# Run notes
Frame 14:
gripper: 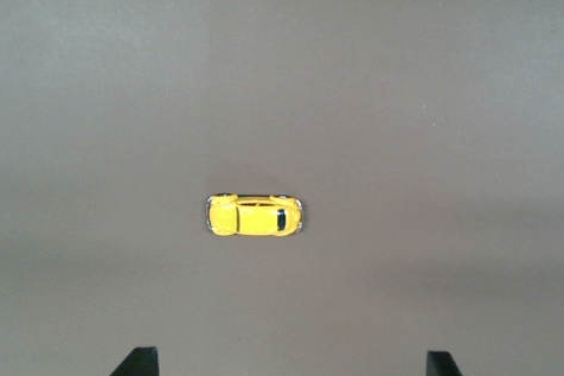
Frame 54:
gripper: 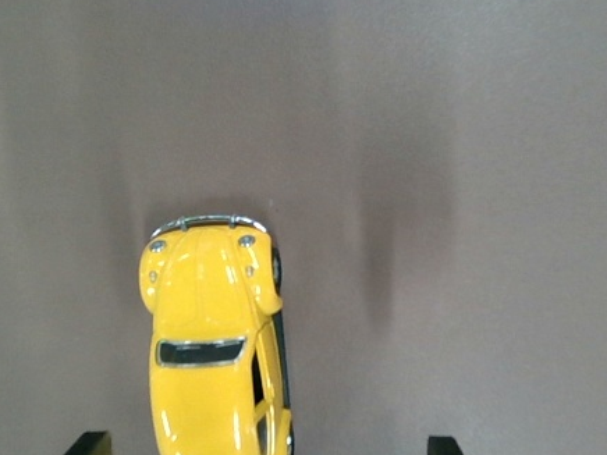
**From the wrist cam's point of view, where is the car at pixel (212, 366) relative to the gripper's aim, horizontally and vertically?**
It needs 1.8 cm to the left and 2.5 cm up.

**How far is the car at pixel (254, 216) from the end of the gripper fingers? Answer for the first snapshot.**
35.5 cm away.

